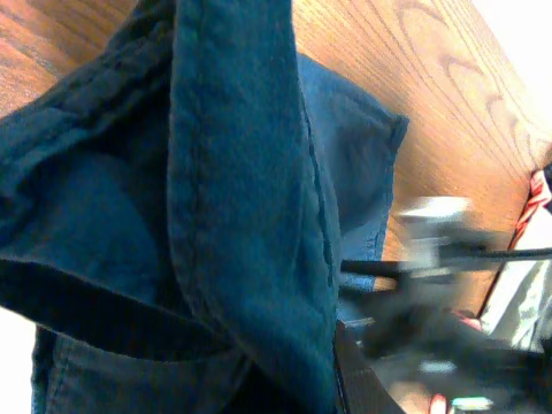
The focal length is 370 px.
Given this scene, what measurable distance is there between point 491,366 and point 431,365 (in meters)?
0.034

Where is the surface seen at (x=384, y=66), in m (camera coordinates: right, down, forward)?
(0.119, -0.155, 0.400)

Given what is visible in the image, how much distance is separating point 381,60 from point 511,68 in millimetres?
315

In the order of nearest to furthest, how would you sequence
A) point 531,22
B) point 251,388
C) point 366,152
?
point 251,388 → point 366,152 → point 531,22

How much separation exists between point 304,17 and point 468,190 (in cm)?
36.3

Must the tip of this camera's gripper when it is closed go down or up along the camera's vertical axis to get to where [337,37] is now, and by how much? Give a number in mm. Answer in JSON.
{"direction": "up", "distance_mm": 199}

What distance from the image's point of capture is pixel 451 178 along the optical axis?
507 mm

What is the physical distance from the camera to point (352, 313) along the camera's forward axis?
0.231 metres

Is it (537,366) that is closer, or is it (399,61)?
(537,366)

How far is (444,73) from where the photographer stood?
0.464 meters

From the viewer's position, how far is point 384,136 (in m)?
0.412

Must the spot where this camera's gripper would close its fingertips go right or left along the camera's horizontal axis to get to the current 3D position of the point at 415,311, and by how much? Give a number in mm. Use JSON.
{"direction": "right", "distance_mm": 79}

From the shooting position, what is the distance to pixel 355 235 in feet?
1.271

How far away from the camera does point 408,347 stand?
0.215 m

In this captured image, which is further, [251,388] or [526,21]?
[526,21]

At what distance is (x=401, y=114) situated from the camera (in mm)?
427

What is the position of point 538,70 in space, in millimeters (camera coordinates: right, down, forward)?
(415, -216, 551)

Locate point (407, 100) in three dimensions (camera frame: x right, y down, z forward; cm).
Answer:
(15.6, -12.6, 43.0)

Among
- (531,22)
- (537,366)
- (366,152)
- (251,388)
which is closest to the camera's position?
(251,388)

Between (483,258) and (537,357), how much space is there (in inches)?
2.31

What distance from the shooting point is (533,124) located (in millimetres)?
639

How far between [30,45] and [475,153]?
0.539 meters

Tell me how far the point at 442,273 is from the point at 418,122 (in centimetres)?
28.4

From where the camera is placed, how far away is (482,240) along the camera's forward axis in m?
0.210

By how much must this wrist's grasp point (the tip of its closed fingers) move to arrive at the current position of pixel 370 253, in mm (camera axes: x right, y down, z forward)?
(97, 17, 307)

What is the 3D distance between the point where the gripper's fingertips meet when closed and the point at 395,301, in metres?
0.153
